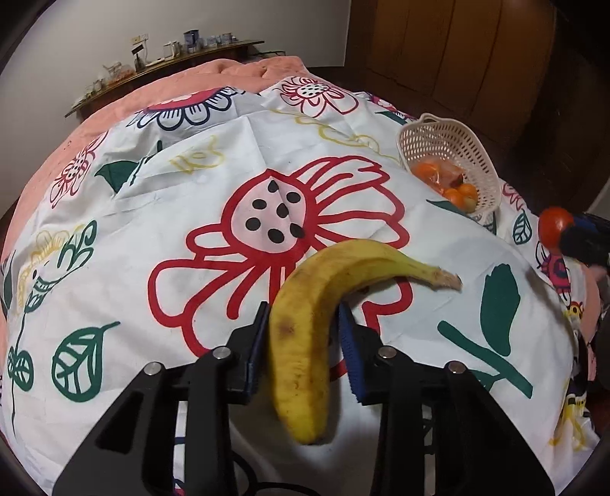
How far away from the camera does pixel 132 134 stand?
0.915ft

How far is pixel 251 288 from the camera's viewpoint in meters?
0.135

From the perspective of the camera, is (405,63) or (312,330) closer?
(312,330)

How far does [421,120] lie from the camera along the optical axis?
0.942 ft

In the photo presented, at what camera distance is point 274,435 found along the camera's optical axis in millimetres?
83

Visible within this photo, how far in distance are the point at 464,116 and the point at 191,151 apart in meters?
1.897

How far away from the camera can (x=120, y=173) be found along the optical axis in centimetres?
28.2

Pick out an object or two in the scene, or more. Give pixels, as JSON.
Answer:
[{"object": "salmon-pink blanket", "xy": [228, 72]}]

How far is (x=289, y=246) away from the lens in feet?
0.517

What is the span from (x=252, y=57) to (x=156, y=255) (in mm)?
2731

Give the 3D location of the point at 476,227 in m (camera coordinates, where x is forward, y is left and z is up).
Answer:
(0.147, -0.137, 0.018)

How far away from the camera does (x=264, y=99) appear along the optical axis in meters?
0.394

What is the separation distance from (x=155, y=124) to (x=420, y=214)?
388 millimetres

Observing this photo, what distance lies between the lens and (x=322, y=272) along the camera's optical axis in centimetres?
12.0

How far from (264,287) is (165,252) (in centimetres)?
7.7

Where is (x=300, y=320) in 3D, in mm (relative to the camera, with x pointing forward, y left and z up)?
(102, 1, -31)

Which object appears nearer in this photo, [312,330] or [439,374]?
[439,374]

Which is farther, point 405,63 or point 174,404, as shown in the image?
point 405,63
